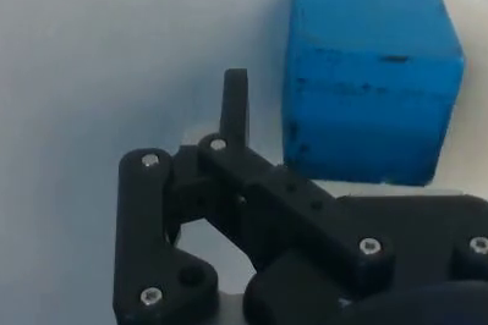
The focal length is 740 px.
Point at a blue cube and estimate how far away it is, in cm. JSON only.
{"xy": [376, 56], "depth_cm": 21.1}
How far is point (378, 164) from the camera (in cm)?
23.3
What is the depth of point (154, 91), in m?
0.28
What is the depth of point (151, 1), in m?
0.26
